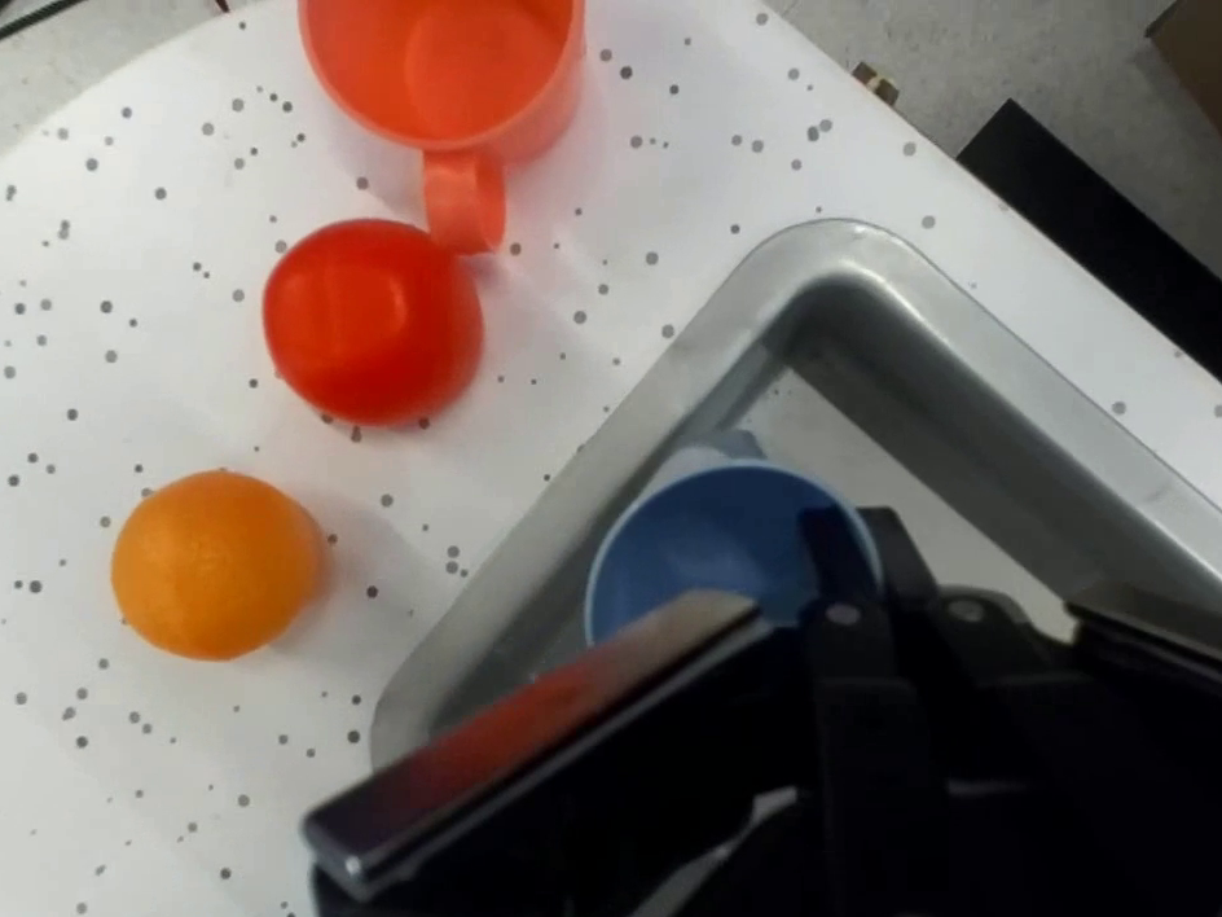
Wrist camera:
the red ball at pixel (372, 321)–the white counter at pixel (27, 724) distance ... 14 cm
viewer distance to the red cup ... 22 cm
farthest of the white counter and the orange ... the white counter
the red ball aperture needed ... 4 cm
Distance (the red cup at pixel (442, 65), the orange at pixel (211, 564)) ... 13 cm
